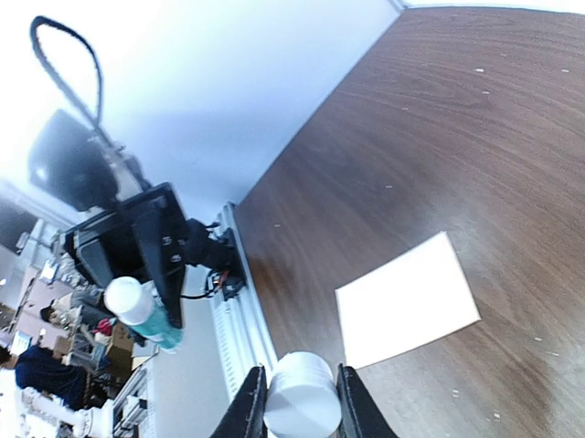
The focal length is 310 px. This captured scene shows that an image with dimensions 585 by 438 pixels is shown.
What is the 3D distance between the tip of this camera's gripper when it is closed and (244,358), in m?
0.433

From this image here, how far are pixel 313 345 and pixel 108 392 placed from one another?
3270 mm

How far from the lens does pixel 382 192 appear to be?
1.402ft

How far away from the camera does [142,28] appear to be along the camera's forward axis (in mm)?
541

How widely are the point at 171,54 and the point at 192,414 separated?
2.511ft

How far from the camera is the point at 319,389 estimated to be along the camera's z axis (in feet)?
0.254

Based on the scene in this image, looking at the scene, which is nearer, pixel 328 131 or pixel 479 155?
pixel 479 155

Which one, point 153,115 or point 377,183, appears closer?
point 377,183

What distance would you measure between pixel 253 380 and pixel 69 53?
0.779 metres

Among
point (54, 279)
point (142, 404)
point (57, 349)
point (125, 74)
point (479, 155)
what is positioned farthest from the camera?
point (54, 279)

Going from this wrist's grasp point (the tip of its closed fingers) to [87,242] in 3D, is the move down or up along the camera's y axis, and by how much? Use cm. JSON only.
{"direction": "up", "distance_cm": 3.7}

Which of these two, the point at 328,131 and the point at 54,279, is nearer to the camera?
the point at 328,131

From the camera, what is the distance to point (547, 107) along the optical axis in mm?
272

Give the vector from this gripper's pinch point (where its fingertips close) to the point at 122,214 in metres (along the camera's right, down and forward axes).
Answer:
(-0.128, -0.056, 0.109)

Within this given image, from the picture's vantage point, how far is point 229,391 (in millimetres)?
459

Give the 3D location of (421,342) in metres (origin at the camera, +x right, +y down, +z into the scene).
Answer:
(0.128, 0.129, 0.283)

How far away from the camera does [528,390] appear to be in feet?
0.599

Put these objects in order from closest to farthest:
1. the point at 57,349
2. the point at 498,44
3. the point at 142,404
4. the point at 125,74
1. the point at 498,44
2. the point at 125,74
3. the point at 142,404
4. the point at 57,349

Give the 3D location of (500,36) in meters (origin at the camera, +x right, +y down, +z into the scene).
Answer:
(0.330, -0.292, 0.368)

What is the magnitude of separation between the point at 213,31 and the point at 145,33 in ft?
0.509

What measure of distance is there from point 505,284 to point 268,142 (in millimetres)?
639

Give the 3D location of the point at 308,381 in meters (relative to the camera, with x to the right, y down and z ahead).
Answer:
(0.003, 0.046, 0.079)

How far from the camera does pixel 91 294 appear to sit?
9.479 ft

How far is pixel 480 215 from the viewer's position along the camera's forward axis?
298 millimetres

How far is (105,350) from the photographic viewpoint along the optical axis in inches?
97.63

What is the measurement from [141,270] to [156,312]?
0.081 m

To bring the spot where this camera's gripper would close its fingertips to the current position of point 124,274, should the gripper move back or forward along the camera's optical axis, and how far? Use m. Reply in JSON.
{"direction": "forward", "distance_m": 0.127}
